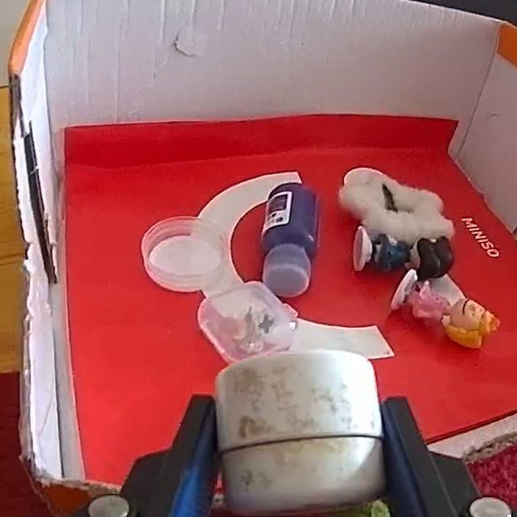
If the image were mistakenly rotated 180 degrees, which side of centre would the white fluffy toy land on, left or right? left
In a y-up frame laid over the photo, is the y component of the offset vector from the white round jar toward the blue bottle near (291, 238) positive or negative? positive
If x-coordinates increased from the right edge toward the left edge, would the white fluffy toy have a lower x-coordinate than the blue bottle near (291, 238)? yes
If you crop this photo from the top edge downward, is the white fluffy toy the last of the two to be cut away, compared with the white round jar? no
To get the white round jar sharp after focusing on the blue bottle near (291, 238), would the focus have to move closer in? yes
